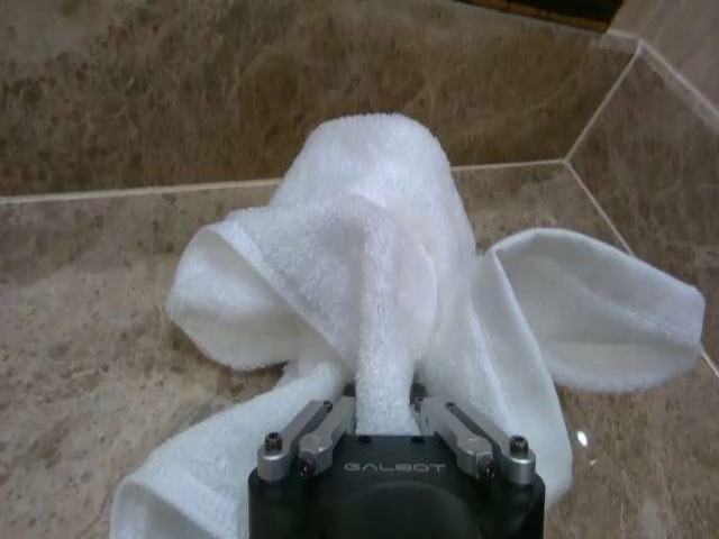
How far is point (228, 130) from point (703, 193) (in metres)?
0.44

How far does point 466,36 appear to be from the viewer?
279 mm

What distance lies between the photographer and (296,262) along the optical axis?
0.622 ft

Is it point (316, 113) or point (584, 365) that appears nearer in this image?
point (584, 365)

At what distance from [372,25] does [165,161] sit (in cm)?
15.1

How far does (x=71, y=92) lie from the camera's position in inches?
7.66

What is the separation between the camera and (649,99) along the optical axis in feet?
1.25

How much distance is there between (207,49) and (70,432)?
6.55 inches

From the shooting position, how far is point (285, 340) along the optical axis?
0.21 meters

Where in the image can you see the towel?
(372,248)

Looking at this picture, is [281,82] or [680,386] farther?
[680,386]

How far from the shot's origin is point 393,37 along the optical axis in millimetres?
253

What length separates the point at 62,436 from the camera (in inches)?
7.06

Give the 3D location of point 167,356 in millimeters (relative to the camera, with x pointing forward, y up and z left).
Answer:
(209, -35, 110)

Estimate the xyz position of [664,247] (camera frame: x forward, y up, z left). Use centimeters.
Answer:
(38.4, 2.2, -32.0)

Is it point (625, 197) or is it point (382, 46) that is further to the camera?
point (625, 197)

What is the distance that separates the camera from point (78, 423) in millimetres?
183

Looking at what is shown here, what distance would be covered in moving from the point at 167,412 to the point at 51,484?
51mm
